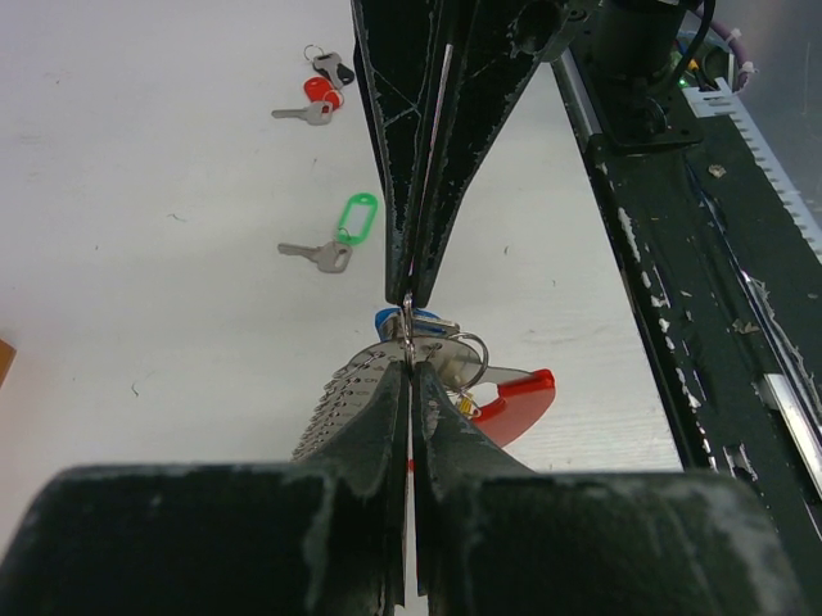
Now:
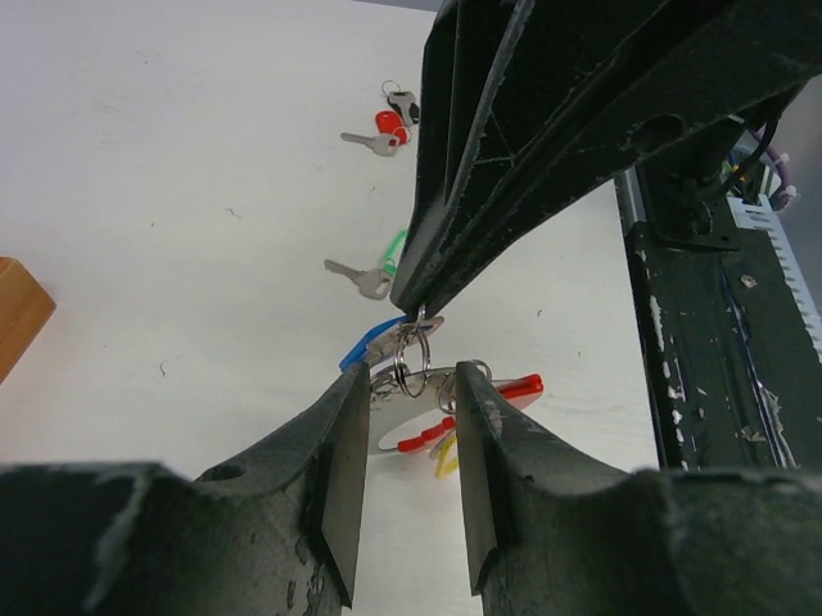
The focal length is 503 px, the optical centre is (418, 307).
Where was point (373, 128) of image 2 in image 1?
[303, 99]
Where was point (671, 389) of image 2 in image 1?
[654, 298]
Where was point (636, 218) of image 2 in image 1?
[591, 132]
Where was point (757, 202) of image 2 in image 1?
[715, 87]
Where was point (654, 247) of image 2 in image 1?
[614, 157]
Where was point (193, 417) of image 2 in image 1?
[175, 431]
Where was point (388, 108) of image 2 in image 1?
[315, 74]
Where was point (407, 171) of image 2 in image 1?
[347, 135]
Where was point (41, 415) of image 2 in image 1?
[23, 461]
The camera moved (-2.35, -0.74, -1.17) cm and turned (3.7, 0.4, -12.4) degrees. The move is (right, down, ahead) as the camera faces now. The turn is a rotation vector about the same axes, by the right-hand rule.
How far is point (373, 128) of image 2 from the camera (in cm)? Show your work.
Same point in image 1: (303, 99)
Lens distortion: small
Corrected for the turn = (303, 99) rotated by (-3.7, -0.4, 12.4) degrees = (345, 116)
Shift in x = 345 - 373 = -28 px
Pixels from centre = 345 - 418 = -73 px
Depth = (focal length · move right - pixels from centre · move ahead) / shift = (503 · (-2.35) - (-73) · (-1.17)) / (-28) = (-1182.05 - 85.41) / (-28) = -1267.46 / (-28) = 45.3 cm
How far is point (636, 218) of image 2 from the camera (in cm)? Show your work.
Same point in image 1: (591, 132)
Lens distortion: small
Corrected for the turn = (591, 132) rotated by (-3.7, -0.4, 12.4) degrees = (613, 207)
Shift in x = 613 - 636 = -23 px
Pixels from centre = 613 - 418 = 195 px
Depth = (focal length · move right - pixels from centre · move ahead) / shift = (503 · (-2.35) - 195 · (-1.17)) / (-23) = (-1182.05 - (-228.15)) / (-23) = -953.9 / (-23) = 41.5 cm
